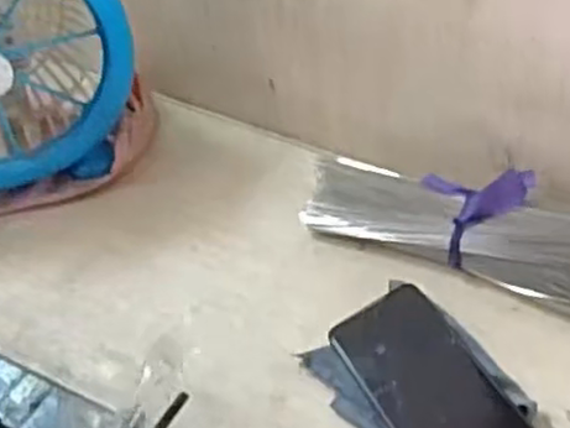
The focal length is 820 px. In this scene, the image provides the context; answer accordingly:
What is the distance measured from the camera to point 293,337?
2.062 feet

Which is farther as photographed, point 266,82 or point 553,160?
point 266,82

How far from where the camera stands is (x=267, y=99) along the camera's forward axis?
761 millimetres

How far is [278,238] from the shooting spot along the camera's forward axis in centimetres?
69.8

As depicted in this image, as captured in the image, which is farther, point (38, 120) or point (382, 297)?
point (38, 120)

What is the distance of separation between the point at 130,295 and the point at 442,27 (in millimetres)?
320

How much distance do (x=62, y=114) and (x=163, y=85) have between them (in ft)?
0.313

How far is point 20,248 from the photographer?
72.6cm

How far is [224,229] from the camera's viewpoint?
0.714 metres

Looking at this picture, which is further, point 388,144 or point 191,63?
point 191,63

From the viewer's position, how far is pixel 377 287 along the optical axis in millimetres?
640

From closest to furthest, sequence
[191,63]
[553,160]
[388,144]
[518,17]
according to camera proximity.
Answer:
1. [518,17]
2. [553,160]
3. [388,144]
4. [191,63]

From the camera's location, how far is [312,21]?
678 mm

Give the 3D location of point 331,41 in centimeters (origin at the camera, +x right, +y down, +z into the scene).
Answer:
(3.9, -14.4, 67.9)

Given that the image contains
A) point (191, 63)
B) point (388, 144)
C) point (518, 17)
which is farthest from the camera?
point (191, 63)

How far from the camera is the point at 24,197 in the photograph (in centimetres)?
75.7

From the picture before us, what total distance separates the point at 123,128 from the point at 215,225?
13.5cm

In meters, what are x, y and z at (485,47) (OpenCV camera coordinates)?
(0.149, -0.124, 0.596)

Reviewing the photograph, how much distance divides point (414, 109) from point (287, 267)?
0.168 m

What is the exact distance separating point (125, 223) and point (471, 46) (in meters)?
0.331

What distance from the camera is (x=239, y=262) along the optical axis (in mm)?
688

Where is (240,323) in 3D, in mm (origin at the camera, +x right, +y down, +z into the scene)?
(-33, 83, 642)

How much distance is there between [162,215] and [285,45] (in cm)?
18.1
